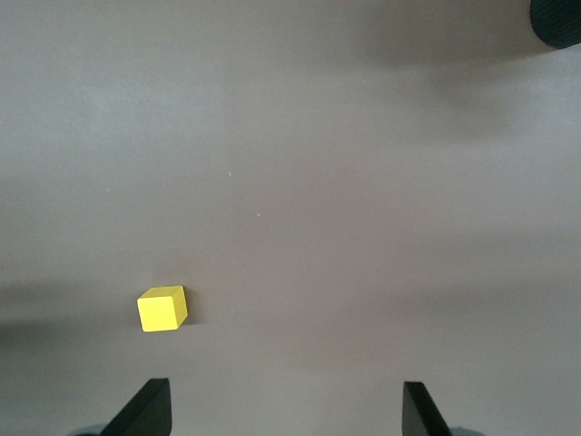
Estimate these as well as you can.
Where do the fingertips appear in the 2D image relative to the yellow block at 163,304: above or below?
In the 2D image, the fingertips are below the yellow block at 163,304.

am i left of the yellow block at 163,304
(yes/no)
no

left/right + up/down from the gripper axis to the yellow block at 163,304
The gripper should go 195 mm to the left and 61 mm down.

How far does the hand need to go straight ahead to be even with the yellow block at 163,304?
About 371 mm along the axis.

